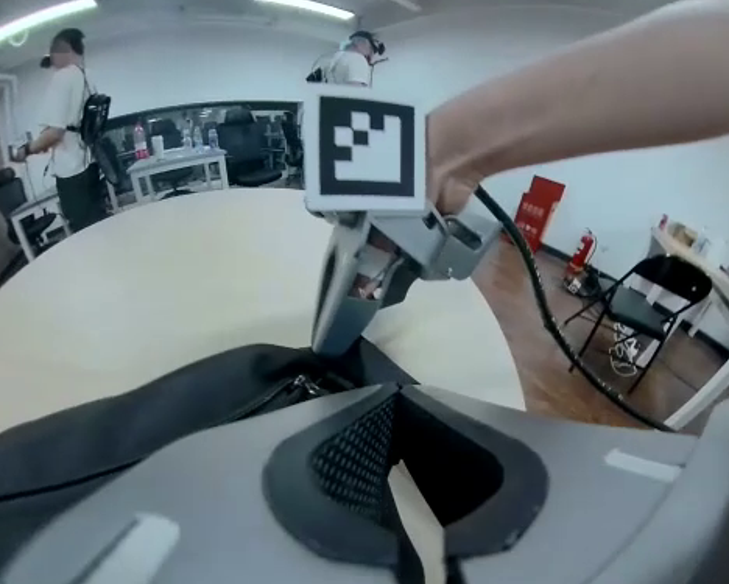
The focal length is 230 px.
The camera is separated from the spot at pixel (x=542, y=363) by one hundred twelve centimetres.
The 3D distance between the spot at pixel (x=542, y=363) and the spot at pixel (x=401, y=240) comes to one hundred forty-seven centimetres.
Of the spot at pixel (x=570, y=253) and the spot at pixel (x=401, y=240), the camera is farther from the spot at pixel (x=570, y=253).
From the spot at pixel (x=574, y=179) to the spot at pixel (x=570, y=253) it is eighty-three centimetres.
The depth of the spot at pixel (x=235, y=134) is two hundred thirteen centimetres.
